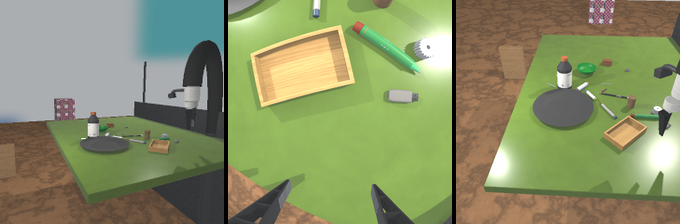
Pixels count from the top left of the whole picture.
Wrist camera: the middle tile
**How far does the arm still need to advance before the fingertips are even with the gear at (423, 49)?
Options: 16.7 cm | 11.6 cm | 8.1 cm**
8.1 cm

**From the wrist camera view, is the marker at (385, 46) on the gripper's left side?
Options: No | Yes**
No

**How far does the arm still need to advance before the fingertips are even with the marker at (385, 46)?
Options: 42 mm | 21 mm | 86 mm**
86 mm

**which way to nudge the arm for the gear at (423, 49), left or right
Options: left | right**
right

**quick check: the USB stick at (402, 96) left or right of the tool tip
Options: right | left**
right

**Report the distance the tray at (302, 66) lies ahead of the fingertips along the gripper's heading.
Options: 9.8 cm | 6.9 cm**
9.8 cm

